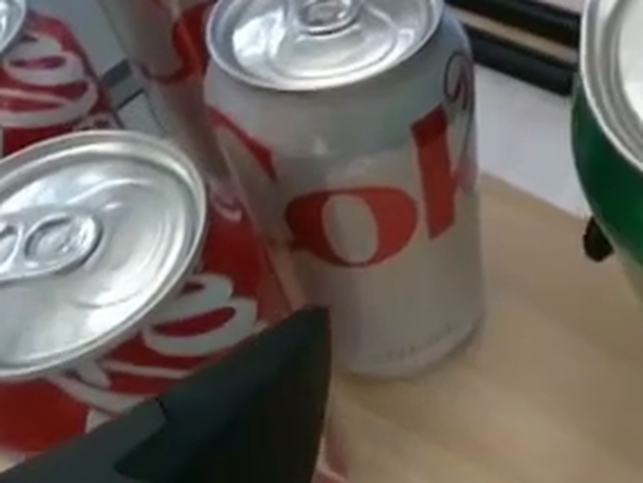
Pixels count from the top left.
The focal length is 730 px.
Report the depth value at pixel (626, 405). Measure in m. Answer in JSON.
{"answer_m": 0.221}
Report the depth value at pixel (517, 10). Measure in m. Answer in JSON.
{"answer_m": 0.548}
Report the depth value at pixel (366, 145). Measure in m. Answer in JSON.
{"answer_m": 0.161}
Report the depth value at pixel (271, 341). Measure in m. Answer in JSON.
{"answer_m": 0.096}
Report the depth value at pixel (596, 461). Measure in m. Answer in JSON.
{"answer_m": 0.212}
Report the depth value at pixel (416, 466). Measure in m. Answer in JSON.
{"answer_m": 0.224}
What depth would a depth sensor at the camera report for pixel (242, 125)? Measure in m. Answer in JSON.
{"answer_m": 0.168}
